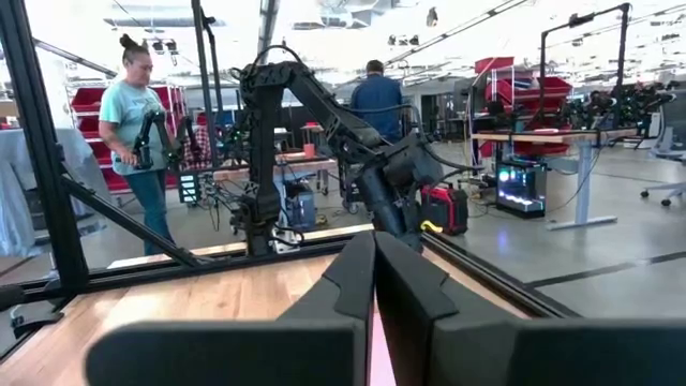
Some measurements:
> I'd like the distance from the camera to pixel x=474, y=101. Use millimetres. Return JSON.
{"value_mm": 3971}
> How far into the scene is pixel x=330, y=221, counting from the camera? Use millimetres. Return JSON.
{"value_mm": 3364}
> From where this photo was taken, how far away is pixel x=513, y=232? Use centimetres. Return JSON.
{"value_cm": 327.7}
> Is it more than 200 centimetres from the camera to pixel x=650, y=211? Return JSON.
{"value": true}
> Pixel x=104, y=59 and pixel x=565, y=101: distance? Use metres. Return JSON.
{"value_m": 5.448}
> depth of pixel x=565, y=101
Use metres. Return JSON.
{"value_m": 3.240}
